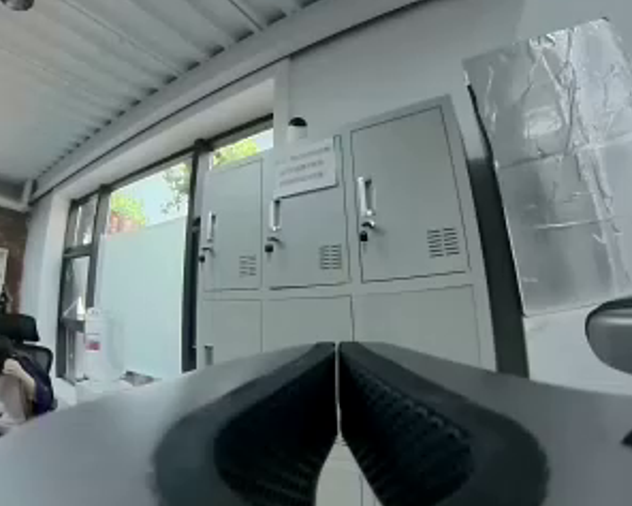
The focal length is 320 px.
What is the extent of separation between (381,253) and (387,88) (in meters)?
0.910

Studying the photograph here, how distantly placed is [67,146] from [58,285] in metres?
1.716

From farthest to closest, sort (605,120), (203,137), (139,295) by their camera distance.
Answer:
(139,295) > (203,137) > (605,120)

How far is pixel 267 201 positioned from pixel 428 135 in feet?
1.675

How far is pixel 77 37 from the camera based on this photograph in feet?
4.843

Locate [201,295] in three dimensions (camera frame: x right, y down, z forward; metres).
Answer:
(-0.388, 0.152, 1.092)

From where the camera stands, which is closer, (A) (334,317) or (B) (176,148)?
(A) (334,317)

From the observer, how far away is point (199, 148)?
2.309 metres

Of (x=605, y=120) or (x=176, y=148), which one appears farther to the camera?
(x=176, y=148)

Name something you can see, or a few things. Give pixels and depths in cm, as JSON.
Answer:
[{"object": "lockers", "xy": [368, 225], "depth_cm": 79.9}]

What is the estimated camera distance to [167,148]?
8.038 feet

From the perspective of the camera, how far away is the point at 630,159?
50.1 centimetres

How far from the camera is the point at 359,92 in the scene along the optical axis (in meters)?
1.365

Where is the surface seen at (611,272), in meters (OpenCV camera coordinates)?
(0.604, 0.067, 0.526)

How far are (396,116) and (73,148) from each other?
3.556 m

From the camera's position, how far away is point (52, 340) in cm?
330.9

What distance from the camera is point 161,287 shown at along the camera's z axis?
2.474 m

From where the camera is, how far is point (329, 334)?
827 mm
